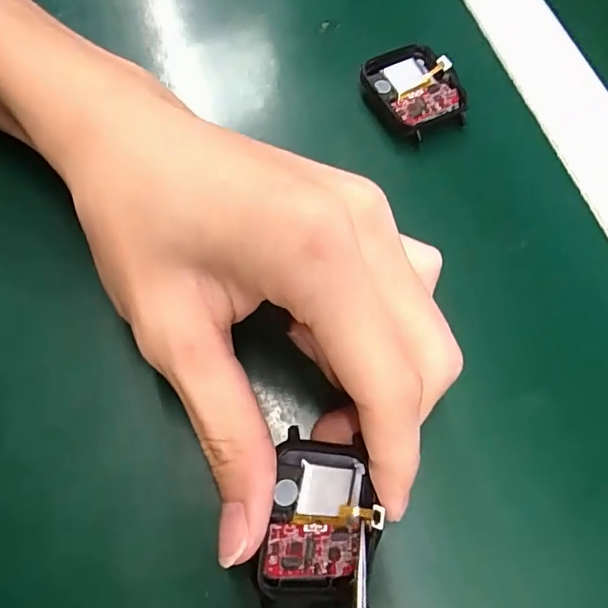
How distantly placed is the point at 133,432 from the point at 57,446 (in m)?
0.027

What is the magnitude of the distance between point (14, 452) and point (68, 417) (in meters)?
0.021

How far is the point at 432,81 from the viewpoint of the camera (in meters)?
0.225

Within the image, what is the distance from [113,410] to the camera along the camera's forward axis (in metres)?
0.169

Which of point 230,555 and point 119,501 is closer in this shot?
point 230,555

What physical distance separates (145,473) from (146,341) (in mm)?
54

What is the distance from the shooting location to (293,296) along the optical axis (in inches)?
4.87

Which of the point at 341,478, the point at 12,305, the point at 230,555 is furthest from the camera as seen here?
the point at 12,305

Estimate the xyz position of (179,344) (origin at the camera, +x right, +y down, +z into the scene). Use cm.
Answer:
(-3.4, 1.1, 13.8)

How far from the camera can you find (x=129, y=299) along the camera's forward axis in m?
0.142

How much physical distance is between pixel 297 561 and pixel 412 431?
0.051 m

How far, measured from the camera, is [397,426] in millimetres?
136

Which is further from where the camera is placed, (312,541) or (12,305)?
(12,305)

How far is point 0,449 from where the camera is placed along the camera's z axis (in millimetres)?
169

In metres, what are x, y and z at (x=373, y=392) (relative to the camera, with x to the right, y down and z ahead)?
(0.018, 0.023, 0.131)

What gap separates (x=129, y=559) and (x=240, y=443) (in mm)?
62

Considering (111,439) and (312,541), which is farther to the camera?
(111,439)

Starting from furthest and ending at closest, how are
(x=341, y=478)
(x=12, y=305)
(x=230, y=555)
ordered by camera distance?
(x=12, y=305)
(x=341, y=478)
(x=230, y=555)

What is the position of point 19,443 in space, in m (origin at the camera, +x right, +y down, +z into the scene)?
(-0.096, 0.047, 0.170)

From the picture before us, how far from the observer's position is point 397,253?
0.140 metres

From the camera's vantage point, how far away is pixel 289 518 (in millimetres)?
145

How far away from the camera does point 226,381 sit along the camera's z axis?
0.459ft
